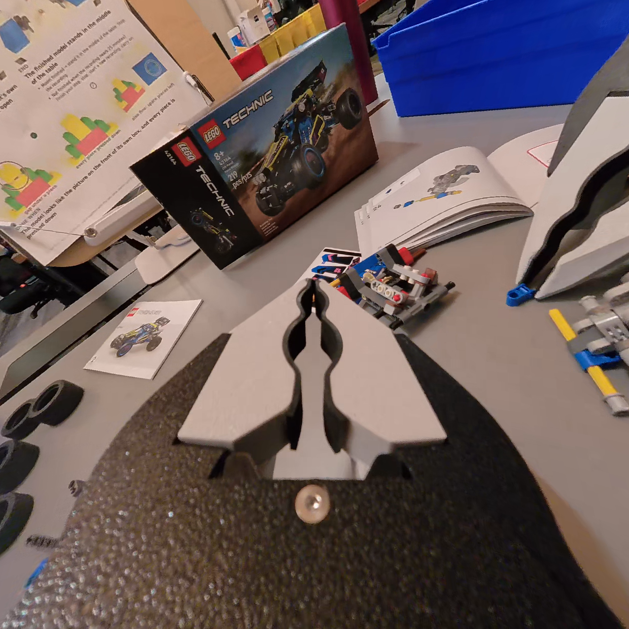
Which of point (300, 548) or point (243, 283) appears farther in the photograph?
point (243, 283)

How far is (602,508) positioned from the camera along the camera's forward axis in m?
0.111

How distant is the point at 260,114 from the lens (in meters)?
0.285

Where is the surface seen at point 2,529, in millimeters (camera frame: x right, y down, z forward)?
(-238, 164, 217)

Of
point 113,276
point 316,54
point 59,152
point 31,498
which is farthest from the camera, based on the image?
point 113,276

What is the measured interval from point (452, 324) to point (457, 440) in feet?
0.449

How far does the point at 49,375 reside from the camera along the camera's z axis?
37.5 centimetres

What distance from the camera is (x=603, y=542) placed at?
10.6 cm

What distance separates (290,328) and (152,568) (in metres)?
0.068

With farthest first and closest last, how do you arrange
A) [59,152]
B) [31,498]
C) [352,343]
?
[59,152]
[31,498]
[352,343]

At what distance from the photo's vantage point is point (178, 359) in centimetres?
28.4

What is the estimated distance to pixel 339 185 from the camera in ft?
1.197

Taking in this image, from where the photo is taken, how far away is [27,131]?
309 millimetres

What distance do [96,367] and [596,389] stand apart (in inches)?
17.20

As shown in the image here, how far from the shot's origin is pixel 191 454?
0.062m

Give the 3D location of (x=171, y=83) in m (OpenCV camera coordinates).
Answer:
(-0.176, -0.285, 0.342)

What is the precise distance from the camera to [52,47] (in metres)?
0.306

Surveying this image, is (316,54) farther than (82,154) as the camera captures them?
No

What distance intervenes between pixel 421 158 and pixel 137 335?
1.328 feet

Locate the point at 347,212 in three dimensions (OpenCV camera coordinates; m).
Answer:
(0.040, -0.119, 0.327)

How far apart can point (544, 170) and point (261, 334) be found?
0.899 ft

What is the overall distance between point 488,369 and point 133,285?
502mm
